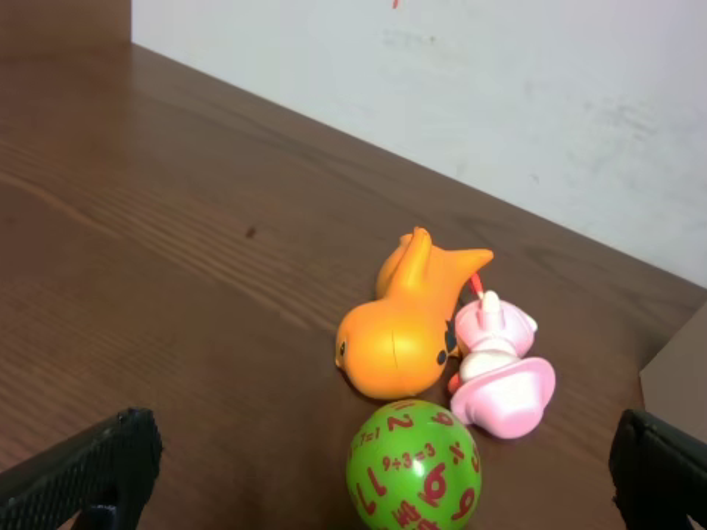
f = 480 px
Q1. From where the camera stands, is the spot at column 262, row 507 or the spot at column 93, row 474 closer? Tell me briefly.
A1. Closer: the spot at column 93, row 474

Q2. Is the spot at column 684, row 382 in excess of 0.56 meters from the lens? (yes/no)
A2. No

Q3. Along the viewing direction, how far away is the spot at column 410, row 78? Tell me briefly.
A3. Roughly 0.571 meters.

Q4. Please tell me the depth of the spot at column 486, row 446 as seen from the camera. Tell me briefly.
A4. 0.301 meters.

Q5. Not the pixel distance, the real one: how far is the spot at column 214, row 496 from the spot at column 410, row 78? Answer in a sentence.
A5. It's about 0.494 meters.

